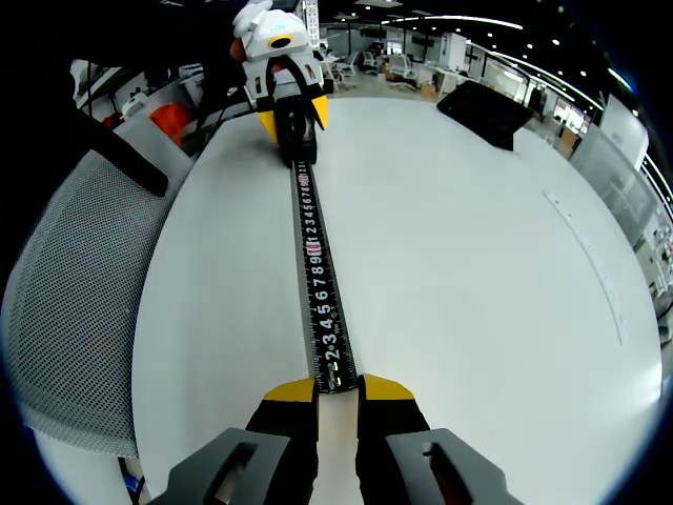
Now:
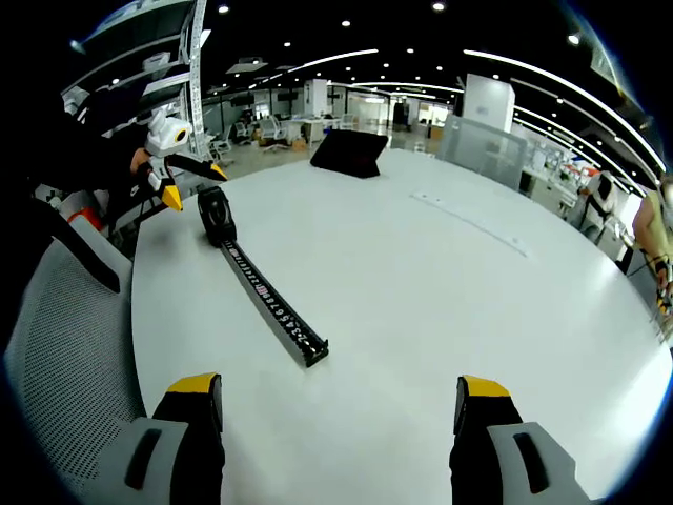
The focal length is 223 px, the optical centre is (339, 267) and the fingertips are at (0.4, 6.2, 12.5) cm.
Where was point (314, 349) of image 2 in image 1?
[337, 366]
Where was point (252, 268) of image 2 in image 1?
[316, 210]
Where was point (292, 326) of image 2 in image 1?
[326, 316]
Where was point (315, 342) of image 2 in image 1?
[344, 356]
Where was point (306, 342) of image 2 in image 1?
[332, 348]
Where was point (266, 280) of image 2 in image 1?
[326, 235]
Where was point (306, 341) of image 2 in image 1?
[333, 347]
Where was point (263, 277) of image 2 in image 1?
[323, 228]
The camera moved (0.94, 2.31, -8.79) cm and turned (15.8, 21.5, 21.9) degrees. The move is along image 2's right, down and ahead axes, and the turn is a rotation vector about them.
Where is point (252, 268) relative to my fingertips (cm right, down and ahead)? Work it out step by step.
Match in image 1: (316, 210)
Lens distortion: too large to triangulate
Depth by eye ≈ 26.3 cm
Right of the camera ≈ -10.8 cm
Down from the camera ≈ 0.2 cm
Offset = (right, down, depth) - fingertips = (-10.8, 0.2, 26.3) - (0.4, 6.2, 12.5) = (-11.2, -6.0, 13.8) cm
Between the fingers? no
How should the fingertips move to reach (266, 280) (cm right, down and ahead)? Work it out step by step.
Match in image 1: (326, 235)
Lens distortion: small
Without the rotation = (326, 235) rotated by (-15.8, -21.5, -21.9) degrees = (237, 321)
Parallax in y = 321 - 280 = 41 px
Pixels from centre = 321 - 267 = 54 px
Depth = (focal length · move down - pixels from centre · move ahead) / parallax = (223 · 2.31 - 54 · (-8.79)) / 41 = (515.13 - (-474.66)) / 41 = 989.79 / 41 = 24.1 cm
Right of the camera ≈ -8.2 cm
Down from the camera ≈ 1.5 cm
Offset = (right, down, depth) - fingertips = (-8.2, 1.5, 24.1) - (0.4, 6.2, 12.5) = (-8.6, -4.7, 11.6) cm
Between the fingers? no
